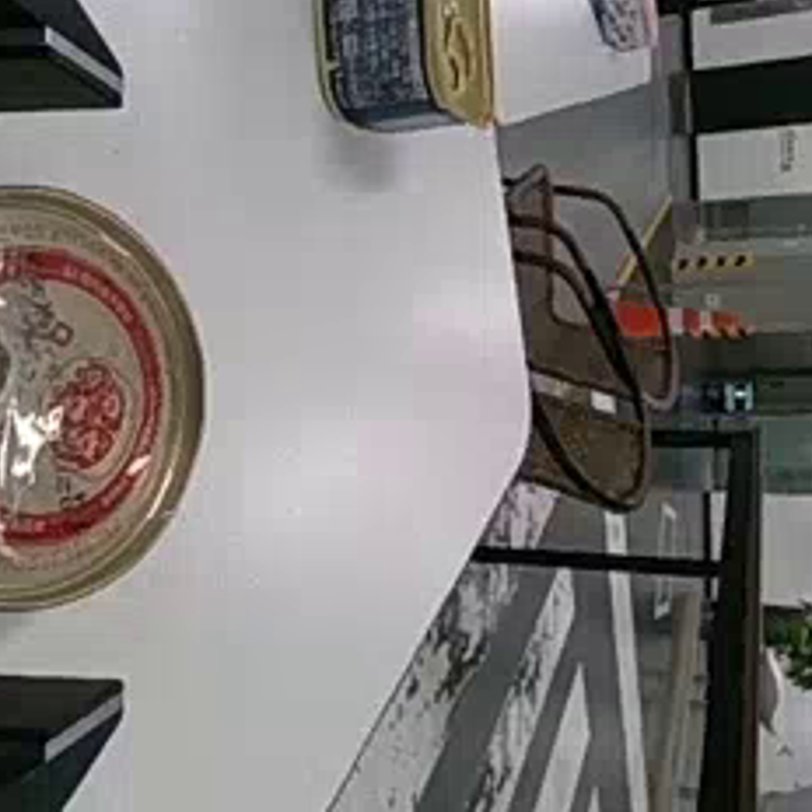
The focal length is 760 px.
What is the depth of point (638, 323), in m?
4.556
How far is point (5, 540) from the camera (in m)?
0.132
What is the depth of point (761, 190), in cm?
826.7
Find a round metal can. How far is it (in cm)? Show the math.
Location: (33, 365)
Edge pixels: (31, 190), (31, 607)
Span in the image = 607 - 190 = 417 px
Actual span ≈ 7.5 cm
Depth = focal length * actual span / span in the image = 760 * 7.5 / 417 = 13.7 cm
